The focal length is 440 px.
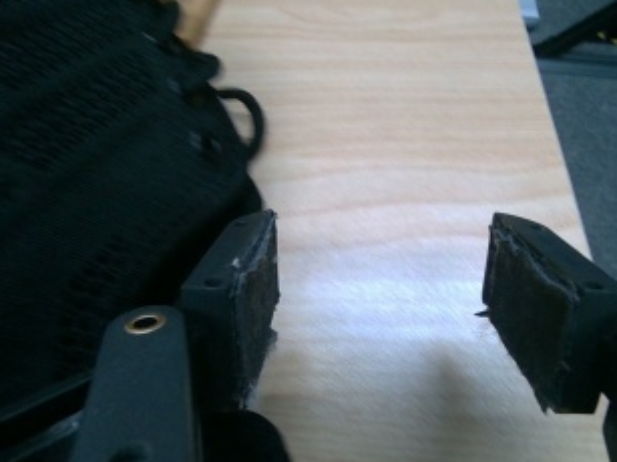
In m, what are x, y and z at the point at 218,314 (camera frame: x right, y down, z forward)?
(-0.014, 0.013, 0.072)

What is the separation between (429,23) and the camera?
0.672 ft

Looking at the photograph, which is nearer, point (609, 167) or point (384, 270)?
point (384, 270)

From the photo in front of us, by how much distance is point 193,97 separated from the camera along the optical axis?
0.465 feet

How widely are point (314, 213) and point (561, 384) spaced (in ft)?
0.32

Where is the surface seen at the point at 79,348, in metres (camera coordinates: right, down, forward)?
(-0.048, 0.025, 0.096)

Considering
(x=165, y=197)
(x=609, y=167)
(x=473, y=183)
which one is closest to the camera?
(x=165, y=197)

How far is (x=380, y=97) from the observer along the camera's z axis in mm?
181

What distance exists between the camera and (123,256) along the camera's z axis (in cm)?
11.7

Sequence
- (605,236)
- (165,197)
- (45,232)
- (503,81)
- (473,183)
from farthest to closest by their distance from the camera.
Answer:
1. (605,236)
2. (503,81)
3. (473,183)
4. (165,197)
5. (45,232)

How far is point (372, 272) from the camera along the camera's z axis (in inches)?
5.54

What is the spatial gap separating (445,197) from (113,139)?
10.6 centimetres

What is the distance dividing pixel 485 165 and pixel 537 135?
0.090ft

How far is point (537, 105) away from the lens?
17.2 cm

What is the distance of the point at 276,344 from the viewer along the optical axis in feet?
0.43

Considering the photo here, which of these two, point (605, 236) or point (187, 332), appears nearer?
point (187, 332)

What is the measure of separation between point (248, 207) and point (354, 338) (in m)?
0.06

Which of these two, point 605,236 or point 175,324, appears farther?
point 605,236

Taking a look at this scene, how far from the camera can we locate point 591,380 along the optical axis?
68 millimetres

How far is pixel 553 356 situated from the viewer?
7.0 centimetres

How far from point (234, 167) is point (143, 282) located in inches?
1.84

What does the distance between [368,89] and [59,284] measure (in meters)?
0.14

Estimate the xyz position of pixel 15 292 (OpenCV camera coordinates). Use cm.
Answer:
(-6.4, 1.3, 10.1)
